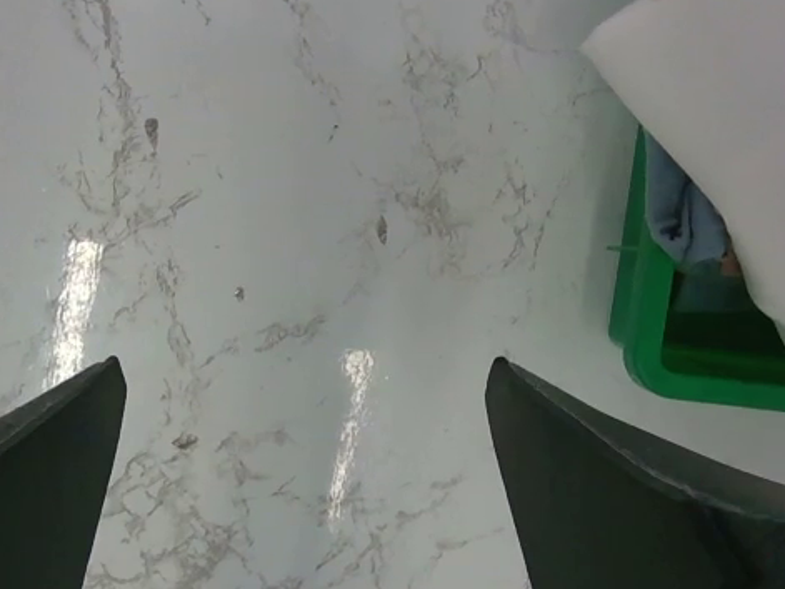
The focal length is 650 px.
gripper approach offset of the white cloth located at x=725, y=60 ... 139 mm.
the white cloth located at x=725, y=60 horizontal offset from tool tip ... 158 mm to the right.
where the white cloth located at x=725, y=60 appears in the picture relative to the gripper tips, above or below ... Above.
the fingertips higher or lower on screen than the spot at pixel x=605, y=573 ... Higher.
